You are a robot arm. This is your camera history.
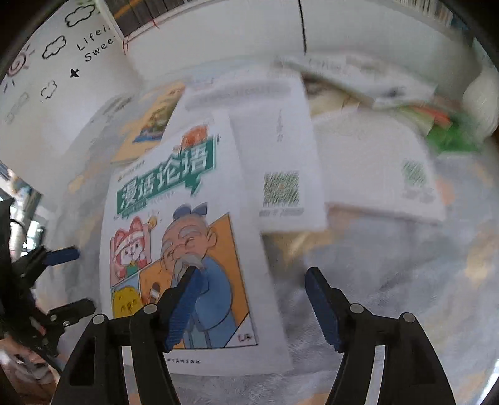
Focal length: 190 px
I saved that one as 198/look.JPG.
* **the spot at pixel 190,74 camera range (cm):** 30.0
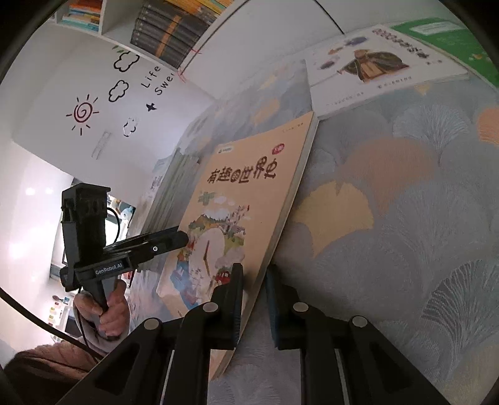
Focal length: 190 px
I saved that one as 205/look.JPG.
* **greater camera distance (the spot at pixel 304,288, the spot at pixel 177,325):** spot at pixel 304,288
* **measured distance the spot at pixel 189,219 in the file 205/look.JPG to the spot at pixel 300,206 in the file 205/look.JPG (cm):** 15.2
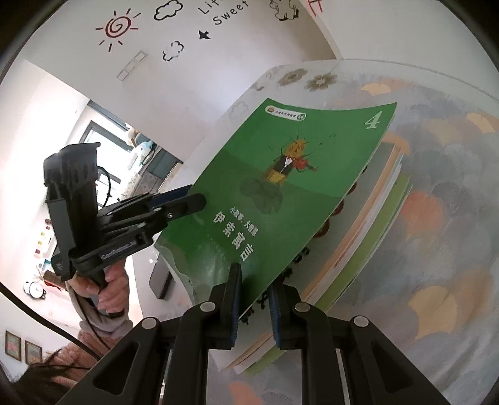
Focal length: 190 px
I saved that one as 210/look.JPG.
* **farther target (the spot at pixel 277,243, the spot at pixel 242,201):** spot at pixel 242,201
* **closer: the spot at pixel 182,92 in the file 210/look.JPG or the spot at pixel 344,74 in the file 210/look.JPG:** spot at pixel 344,74 in the file 210/look.JPG
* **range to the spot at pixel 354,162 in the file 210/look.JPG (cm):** 11.1
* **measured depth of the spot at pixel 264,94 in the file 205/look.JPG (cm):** 26.3
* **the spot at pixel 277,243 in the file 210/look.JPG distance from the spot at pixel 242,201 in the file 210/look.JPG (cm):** 5.1
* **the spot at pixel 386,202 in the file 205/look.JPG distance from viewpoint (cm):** 7.7
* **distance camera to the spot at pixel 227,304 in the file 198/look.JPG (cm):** 10.3
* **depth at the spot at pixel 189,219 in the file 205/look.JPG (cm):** 22.7
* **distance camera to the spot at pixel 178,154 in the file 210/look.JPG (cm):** 130.0
